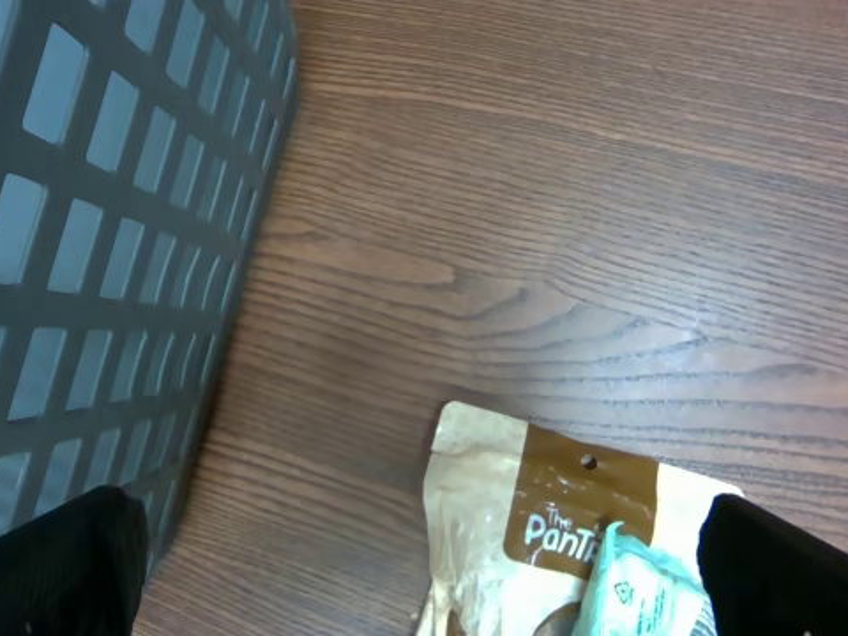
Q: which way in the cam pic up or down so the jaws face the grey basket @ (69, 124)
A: Up.
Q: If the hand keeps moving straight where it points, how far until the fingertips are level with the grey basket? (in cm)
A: 7.9 centimetres.
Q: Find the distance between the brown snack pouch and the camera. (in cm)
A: 27.6 centimetres.
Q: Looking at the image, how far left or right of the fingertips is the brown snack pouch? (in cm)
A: 5.6 centimetres right.
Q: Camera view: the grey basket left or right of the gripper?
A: Left.
